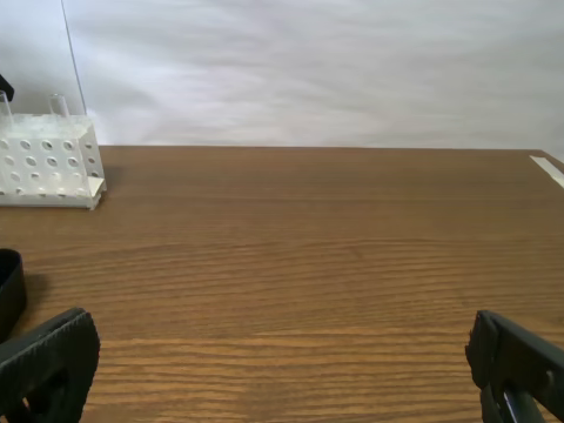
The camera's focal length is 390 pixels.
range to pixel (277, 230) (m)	0.43
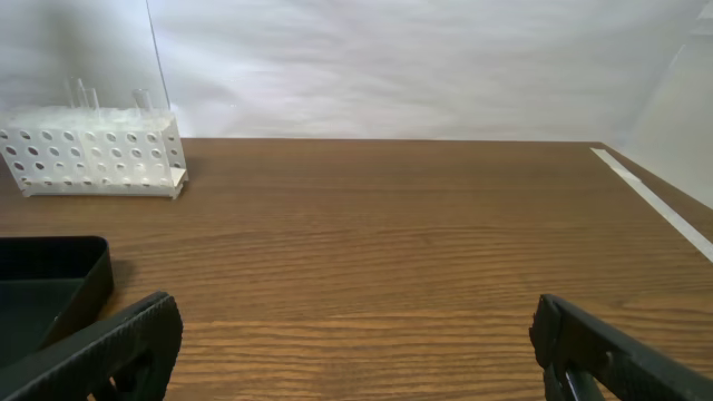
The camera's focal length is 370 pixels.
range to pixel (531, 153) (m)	0.63
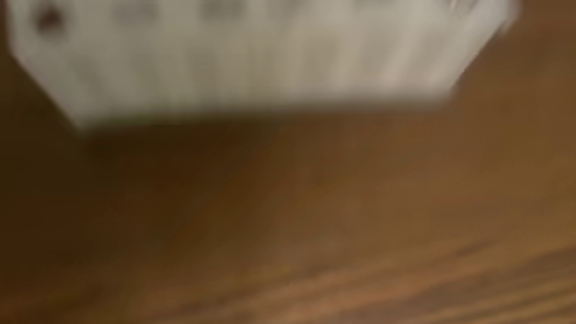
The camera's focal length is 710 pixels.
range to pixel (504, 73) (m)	0.36
